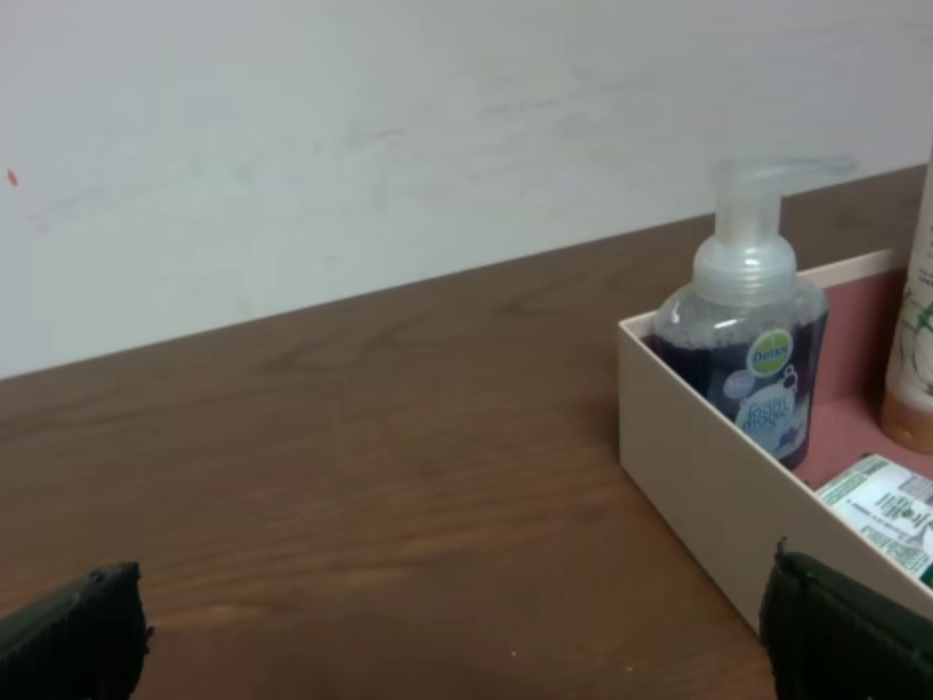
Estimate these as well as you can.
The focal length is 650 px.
1. How far forward, along the gripper's axis, is the green soap pack from the tips of the jaws in cm?
roughly 13.4 centimetres
2. For the next grasp on the green soap pack, shift left or shift right?
right
